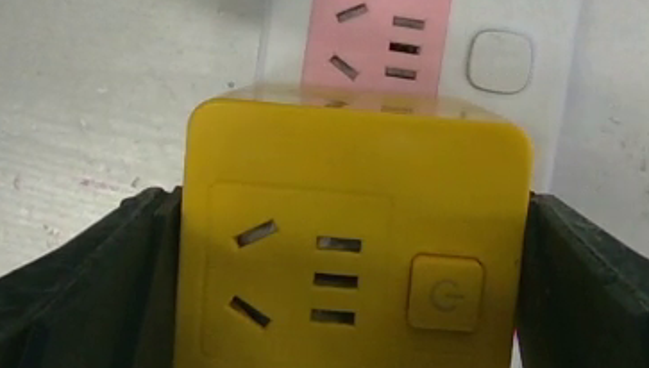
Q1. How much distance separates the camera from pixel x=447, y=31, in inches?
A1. Approx. 7.4 inches

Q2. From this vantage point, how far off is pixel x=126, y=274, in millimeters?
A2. Approx. 112 millimeters

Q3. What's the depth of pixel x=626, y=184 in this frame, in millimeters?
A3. Approx. 225 millimeters

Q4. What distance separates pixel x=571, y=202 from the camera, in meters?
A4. Approx. 0.227 meters

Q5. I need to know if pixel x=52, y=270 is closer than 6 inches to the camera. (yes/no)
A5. Yes

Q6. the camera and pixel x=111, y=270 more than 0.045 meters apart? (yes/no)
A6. Yes

